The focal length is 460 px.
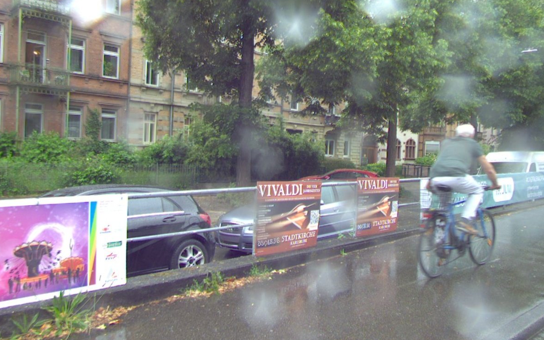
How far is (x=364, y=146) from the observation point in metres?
45.8

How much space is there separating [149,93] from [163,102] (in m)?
1.11

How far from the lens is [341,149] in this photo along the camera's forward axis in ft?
140

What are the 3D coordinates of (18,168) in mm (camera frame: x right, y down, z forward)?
(-9418, -34, 16406)

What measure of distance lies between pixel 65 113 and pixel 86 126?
4.45 ft

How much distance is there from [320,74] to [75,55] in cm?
1798

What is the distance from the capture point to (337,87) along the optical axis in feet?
41.5

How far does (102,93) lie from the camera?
2558 centimetres

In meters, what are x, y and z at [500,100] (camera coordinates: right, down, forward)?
(13.93, -4.11, 28.72)

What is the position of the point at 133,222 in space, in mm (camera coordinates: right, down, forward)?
(-1894, 689, 6152)

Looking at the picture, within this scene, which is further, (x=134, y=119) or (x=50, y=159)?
(x=134, y=119)

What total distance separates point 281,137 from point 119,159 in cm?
941

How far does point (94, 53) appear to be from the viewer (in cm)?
2519

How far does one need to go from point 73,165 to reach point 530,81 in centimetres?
2781

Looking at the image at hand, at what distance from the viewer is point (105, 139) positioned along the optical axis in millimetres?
25866

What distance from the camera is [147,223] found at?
20.5ft

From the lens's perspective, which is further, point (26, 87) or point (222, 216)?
point (26, 87)

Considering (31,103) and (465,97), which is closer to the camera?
(465,97)

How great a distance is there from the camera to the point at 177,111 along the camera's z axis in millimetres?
29325

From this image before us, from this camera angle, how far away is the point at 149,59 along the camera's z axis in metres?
17.2

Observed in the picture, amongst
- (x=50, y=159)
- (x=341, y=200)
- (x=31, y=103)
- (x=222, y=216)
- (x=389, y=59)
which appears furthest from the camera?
(x=31, y=103)

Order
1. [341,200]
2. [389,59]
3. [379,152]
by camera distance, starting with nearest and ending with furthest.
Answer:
[341,200] → [389,59] → [379,152]

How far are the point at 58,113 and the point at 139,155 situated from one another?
5.10 meters
